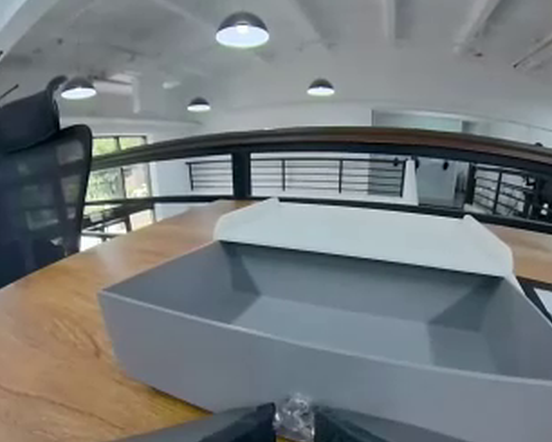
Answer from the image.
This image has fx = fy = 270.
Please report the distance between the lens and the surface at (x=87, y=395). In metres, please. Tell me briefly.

Roughly 0.145 meters.

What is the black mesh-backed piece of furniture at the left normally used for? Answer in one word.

Sitting

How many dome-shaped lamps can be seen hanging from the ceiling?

There are four hanging lamps.

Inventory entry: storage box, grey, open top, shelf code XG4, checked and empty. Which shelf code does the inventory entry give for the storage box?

The shelf code given is XG4.

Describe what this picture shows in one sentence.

An open, empty grey box with a white flap sits on a wooden table in a bright room with dark railings, hanging lamps and a black mesh chair.

